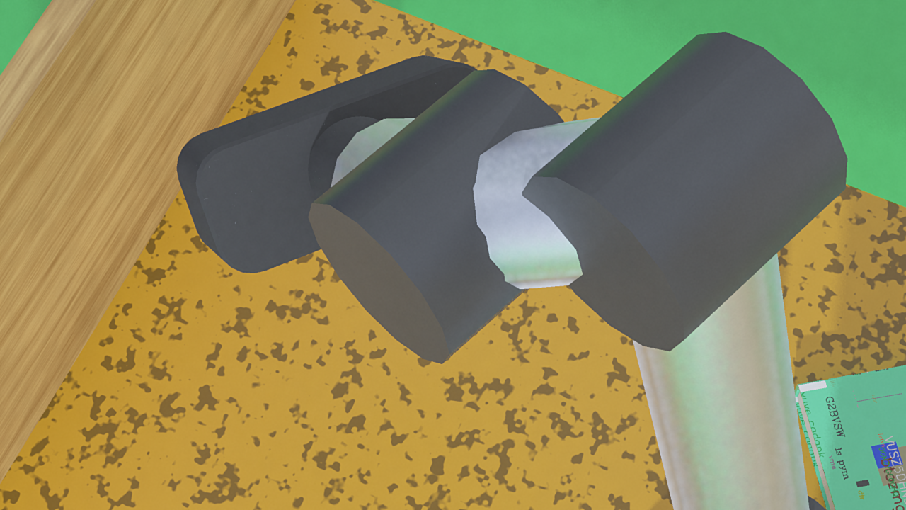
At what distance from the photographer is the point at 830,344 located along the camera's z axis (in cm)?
100.4

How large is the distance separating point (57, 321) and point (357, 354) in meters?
0.18

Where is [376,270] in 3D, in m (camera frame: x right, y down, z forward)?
(-0.026, 0.005, 0.561)

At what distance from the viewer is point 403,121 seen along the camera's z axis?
2.078ft

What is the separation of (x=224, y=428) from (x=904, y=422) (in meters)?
0.39

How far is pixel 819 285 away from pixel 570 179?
1.801 ft

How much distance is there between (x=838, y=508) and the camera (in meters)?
0.94

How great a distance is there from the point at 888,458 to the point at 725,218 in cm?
49.5

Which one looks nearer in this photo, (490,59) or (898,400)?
(898,400)

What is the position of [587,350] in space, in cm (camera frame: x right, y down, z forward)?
(8.0, 5.7, 100.2)

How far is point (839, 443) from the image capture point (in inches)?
37.69

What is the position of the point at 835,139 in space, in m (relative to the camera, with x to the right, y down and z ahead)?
(0.119, -0.036, 0.522)

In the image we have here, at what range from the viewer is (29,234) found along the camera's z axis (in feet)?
2.86

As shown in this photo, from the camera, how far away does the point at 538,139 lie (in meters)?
0.55

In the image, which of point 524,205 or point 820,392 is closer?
point 524,205

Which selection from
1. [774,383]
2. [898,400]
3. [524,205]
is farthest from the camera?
[898,400]

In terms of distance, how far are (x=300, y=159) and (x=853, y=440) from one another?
0.42m

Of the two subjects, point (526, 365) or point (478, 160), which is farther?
point (526, 365)

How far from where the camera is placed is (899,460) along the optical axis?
3.125 ft

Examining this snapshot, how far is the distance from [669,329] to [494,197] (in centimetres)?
7.3

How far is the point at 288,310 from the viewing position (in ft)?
3.33

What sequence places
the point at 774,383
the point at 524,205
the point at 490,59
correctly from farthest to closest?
1. the point at 490,59
2. the point at 774,383
3. the point at 524,205

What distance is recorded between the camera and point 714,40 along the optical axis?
53.2cm
